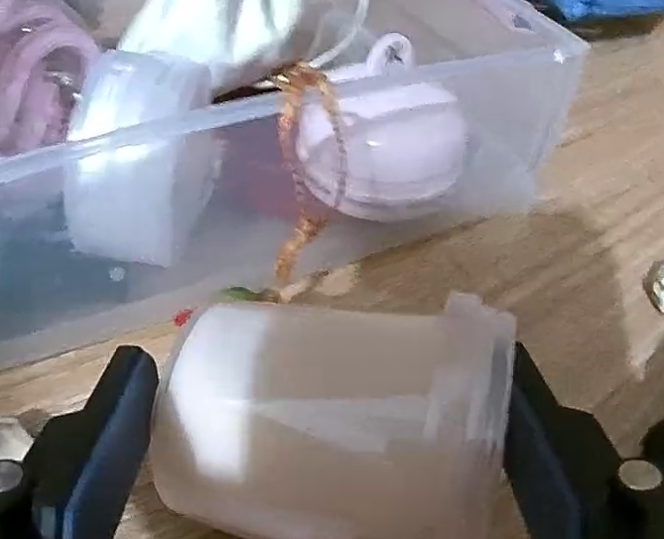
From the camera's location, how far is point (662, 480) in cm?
7.4

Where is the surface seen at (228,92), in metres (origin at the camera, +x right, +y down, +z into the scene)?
(-0.038, -0.064, 0.212)

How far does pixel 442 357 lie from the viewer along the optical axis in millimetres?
105

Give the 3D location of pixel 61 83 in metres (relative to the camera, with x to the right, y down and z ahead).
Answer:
(-0.107, -0.071, 0.214)

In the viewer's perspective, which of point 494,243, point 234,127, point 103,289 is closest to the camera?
point 234,127

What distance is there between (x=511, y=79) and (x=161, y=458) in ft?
0.468

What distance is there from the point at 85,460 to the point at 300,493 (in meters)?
0.037

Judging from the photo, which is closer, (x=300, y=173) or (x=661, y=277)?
(x=300, y=173)

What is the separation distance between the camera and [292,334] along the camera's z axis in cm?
11.5

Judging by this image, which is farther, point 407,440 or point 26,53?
point 26,53

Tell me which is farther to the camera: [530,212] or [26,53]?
[530,212]

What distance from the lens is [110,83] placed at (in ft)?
0.505

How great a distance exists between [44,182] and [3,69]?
0.306ft

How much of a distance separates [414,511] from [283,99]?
97 millimetres

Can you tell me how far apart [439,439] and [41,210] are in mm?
100

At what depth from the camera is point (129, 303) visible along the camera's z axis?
0.560 ft

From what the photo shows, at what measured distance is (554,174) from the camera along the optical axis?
258mm

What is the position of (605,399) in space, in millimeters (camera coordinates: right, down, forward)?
(86, 43, 176)

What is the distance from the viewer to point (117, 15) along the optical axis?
245 millimetres

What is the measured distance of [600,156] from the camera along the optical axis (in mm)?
270

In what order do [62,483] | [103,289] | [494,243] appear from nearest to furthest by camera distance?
1. [62,483]
2. [103,289]
3. [494,243]

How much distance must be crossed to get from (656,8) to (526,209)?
23.4 centimetres

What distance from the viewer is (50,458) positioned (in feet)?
0.263
